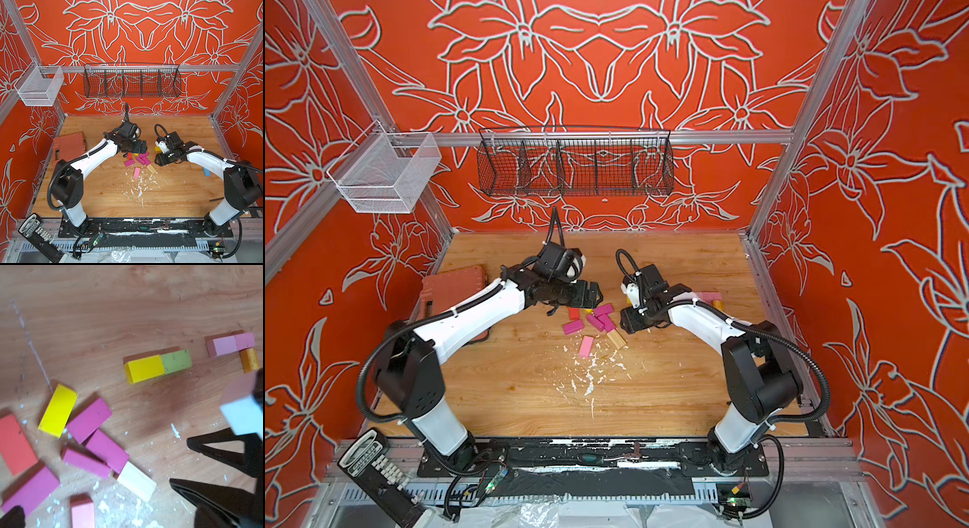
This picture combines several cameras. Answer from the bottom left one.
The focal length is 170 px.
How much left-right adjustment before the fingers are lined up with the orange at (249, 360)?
11.2 in right.

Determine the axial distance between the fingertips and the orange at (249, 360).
11.7 in.

